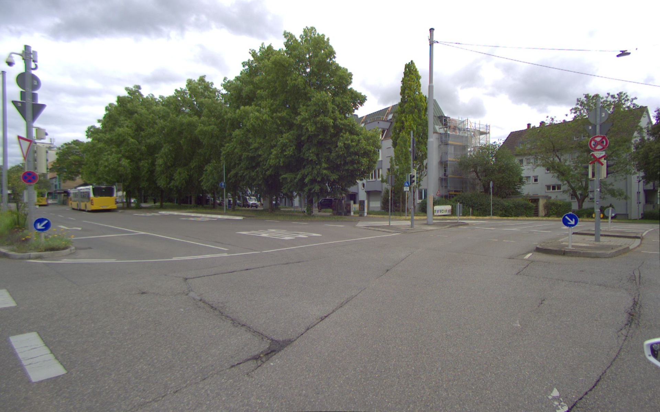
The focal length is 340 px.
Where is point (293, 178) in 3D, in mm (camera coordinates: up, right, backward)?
(2153, -2933, -25265)

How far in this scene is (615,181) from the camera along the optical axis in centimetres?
4380

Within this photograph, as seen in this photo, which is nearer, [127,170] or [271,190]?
[271,190]

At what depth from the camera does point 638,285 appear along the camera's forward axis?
6.15m

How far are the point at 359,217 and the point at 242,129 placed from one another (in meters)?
13.0

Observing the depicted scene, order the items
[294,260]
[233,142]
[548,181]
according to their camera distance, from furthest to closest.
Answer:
1. [548,181]
2. [233,142]
3. [294,260]

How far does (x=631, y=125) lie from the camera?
38380 mm

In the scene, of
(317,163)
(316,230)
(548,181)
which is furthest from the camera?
(548,181)

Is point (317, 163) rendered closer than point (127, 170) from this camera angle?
Yes

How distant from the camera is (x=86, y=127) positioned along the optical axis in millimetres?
45904

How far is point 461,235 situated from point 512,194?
116ft

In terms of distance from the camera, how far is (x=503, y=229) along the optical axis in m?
16.9

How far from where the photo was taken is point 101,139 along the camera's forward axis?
40796 mm

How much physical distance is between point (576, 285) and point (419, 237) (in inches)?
299

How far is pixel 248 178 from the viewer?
31.4 metres

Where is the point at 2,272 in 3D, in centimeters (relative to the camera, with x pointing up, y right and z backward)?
(-129, -696, -712)

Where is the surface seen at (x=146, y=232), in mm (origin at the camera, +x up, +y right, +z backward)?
(-1088, -8689, -15827)

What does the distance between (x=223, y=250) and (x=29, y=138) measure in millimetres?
7286

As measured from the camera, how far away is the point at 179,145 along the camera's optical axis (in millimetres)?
42821

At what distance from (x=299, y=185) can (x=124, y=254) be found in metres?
17.4

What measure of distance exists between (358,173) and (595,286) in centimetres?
1964

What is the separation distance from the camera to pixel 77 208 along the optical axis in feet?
147

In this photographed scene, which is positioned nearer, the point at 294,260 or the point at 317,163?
the point at 294,260
